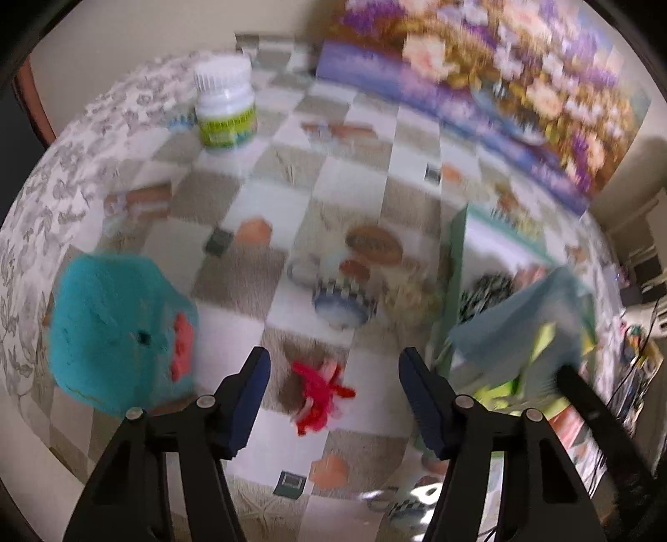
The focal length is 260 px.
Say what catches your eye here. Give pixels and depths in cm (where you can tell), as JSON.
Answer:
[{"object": "green-rimmed tray", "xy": [455, 267], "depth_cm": 21.3}, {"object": "blue face mask", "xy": [530, 325]}, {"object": "checkered tablecloth", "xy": [267, 200], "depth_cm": 22.0}]

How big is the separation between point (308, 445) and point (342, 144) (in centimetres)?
29.9

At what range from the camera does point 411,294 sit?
21.6 cm

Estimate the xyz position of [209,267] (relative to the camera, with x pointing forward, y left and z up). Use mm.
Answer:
(192, 101, 15)

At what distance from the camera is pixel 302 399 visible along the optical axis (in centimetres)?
17.5

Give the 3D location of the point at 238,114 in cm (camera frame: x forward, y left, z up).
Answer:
(17.9, 8.3, 15.3)

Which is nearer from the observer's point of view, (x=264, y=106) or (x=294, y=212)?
(x=294, y=212)

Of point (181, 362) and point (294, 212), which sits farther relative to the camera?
point (294, 212)

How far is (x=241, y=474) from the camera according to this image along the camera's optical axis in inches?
5.74

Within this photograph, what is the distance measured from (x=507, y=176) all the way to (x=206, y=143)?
0.425 metres

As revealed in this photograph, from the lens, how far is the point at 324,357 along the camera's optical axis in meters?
0.187

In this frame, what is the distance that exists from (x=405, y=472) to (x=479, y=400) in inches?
3.37

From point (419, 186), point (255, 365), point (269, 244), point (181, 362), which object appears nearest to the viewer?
point (255, 365)

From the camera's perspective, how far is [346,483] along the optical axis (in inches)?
6.17

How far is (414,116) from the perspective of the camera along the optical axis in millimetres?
312

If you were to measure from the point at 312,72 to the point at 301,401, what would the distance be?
464 millimetres

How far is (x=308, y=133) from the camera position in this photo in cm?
25.9

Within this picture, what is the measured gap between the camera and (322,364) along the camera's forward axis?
186 mm
